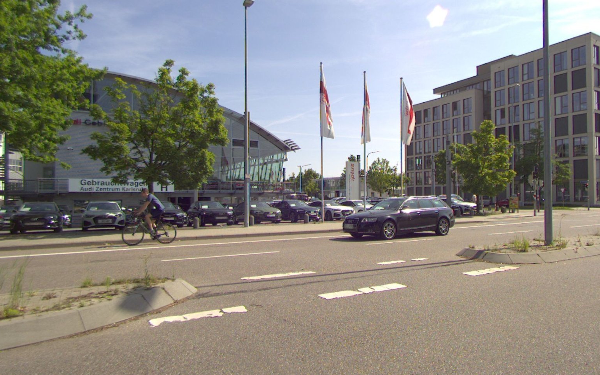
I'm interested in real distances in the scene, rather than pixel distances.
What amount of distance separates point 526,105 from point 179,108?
69.3 metres

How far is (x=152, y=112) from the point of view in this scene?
16.8m

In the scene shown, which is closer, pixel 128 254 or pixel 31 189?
pixel 128 254

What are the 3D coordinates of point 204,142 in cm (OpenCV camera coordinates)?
(-429, -195, 1722)

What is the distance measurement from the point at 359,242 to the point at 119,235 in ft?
27.8

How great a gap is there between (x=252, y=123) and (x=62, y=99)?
25.2 metres

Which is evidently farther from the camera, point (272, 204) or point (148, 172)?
point (272, 204)

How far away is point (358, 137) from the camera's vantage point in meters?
23.6

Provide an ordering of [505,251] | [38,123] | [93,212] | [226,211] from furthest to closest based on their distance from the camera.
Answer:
[226,211]
[93,212]
[38,123]
[505,251]

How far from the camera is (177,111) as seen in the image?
16731 millimetres

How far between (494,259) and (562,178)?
6848 centimetres

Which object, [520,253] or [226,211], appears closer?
[520,253]

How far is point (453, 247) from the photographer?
9.75 metres

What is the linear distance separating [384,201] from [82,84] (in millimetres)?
12649

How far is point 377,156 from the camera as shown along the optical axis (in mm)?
54578

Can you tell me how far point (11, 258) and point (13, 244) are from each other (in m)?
3.13

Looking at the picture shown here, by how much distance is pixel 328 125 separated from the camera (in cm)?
2175

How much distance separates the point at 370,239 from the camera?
12.2 meters

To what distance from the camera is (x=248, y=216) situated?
60.7 ft

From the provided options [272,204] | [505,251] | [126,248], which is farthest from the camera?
[272,204]

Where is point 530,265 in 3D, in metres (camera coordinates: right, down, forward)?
(4.45, 1.45, 7.34)

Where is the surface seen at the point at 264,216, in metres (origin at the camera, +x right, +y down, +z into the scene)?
(-2.03, 1.59, 21.96)

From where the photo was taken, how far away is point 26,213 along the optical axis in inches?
645
